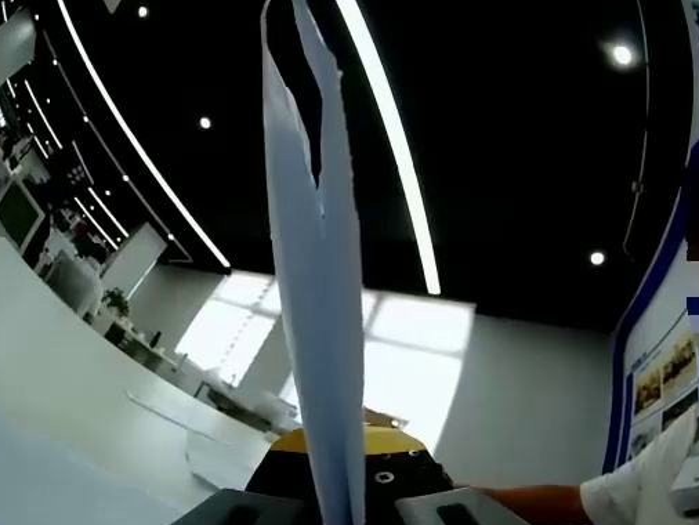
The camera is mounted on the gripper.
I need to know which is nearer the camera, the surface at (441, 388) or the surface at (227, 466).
surface at (227, 466)

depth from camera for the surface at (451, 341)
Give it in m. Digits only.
2.71

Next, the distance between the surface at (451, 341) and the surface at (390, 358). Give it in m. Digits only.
0.64

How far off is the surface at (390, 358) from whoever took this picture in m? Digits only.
2.81

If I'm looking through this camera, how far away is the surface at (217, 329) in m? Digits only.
3.96

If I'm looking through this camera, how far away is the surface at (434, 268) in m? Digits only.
2.52

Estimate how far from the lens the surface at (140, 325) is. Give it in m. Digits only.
4.79

